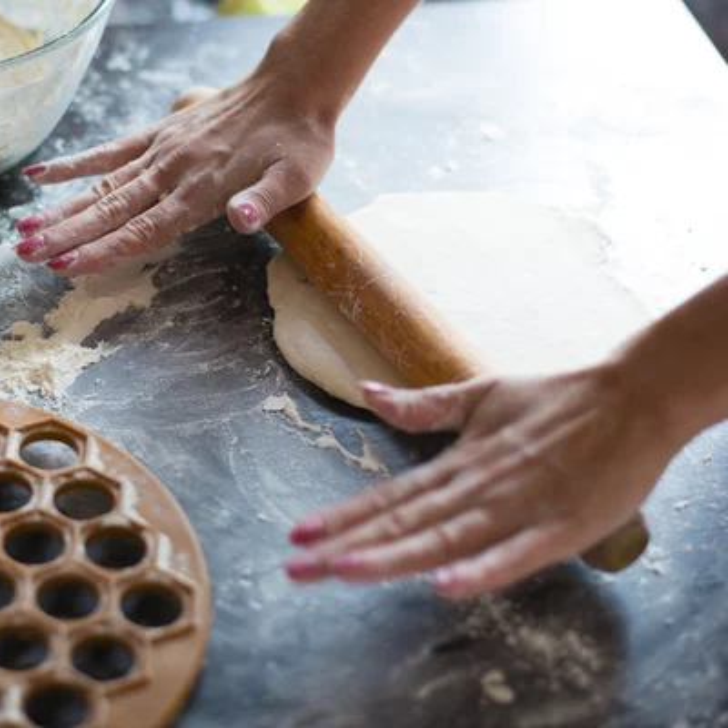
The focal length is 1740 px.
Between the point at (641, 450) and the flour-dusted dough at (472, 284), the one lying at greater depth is the flour-dusted dough at (472, 284).
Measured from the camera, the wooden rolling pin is 80.8 centimetres away.
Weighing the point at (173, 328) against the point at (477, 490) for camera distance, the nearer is the point at (477, 490).
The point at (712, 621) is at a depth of 73.9 centimetres.
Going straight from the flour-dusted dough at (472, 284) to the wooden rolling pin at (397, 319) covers 7.3 centimetres.
